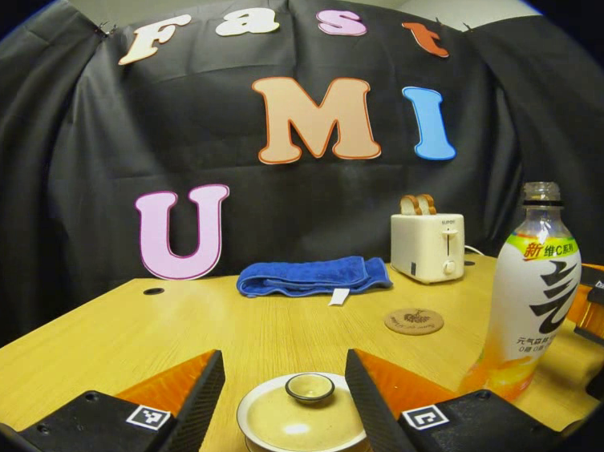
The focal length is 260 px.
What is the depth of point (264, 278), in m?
0.532
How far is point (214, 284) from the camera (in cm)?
60.5
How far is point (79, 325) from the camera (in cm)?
31.0
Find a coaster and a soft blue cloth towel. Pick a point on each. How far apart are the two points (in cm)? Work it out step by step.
Coaster: pixel (412, 322), depth ~ 30.3 cm
Soft blue cloth towel: pixel (313, 278), depth ~ 53.1 cm
Offset across the image ~ 12.1 cm
Depth offset = 53.1 - 30.3 = 22.8 cm
Distance = sqrt(offset across the image**2 + depth offset**2) = sqrt(12.1**2 + 22.8**2) = 25.8 cm
